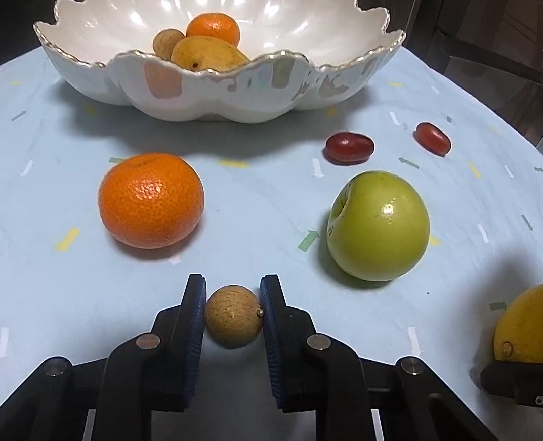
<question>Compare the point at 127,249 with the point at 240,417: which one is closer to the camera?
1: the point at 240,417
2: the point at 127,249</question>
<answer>1</answer>
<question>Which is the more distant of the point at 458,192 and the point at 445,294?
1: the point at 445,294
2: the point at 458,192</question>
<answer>2</answer>
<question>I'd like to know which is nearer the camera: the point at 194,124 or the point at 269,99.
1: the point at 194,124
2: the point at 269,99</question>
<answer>2</answer>
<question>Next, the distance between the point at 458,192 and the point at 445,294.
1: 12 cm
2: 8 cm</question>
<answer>2</answer>
